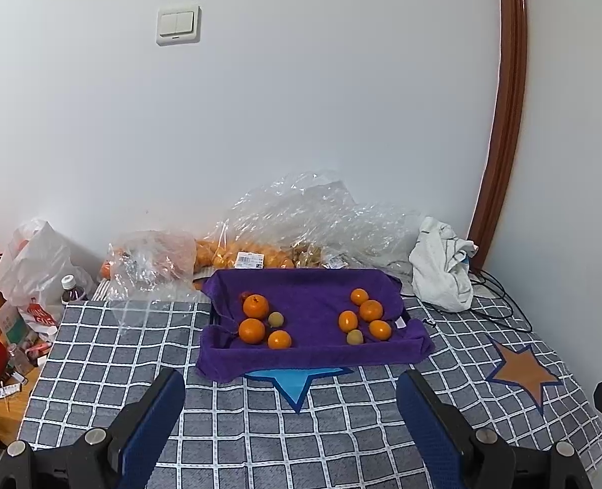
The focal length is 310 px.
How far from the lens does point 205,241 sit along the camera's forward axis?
0.657 metres

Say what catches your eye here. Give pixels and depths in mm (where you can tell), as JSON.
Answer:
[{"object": "white two-rocker switch", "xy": [178, 24]}, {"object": "tabletop", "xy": [245, 443], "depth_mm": 296}]

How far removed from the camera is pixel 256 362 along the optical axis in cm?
39.7

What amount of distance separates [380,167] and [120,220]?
2.045 feet

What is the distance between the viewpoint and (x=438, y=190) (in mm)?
752

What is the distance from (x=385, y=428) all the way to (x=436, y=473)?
32.0 centimetres

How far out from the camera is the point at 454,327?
1.710 ft

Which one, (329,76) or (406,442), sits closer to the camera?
(406,442)

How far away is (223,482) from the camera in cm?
24.9

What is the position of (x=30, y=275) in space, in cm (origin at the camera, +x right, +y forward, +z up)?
(-56.1, 45.8, -4.0)

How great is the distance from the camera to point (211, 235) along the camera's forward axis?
0.656 meters

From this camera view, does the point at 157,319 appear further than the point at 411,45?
No

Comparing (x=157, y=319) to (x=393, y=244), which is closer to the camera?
(x=157, y=319)

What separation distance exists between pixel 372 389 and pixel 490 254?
624 millimetres

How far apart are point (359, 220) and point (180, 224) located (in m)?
0.406

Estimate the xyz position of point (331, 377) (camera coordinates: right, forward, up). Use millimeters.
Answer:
(45, 407, -187)

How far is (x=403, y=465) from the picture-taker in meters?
0.280

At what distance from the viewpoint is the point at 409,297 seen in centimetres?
59.7
